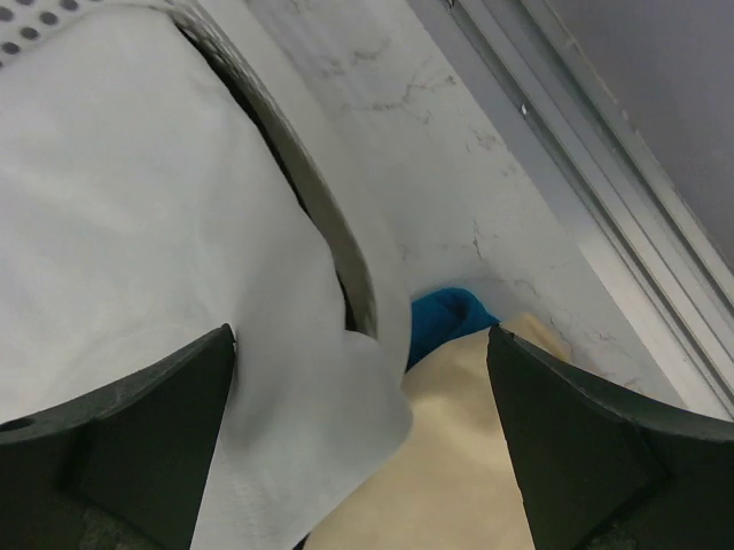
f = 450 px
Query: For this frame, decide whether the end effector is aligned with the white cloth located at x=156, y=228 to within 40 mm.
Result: Nope.
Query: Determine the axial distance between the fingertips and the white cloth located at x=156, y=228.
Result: 68 mm.
